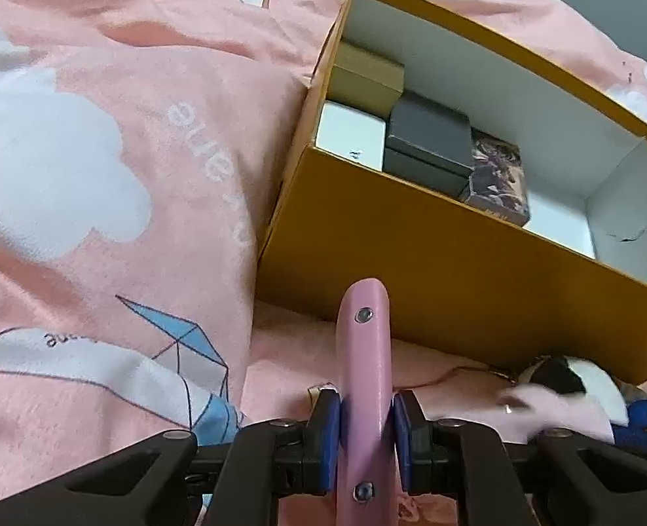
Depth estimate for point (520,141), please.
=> 40.8 centimeters
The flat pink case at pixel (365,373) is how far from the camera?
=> 14.0 centimeters
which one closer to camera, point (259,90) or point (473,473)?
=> Point (473,473)
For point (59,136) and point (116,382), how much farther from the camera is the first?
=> 2.6 centimeters
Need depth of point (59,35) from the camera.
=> 21.1 centimeters
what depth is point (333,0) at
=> 45.3 centimeters
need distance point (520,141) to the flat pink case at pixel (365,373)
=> 34.6 centimeters
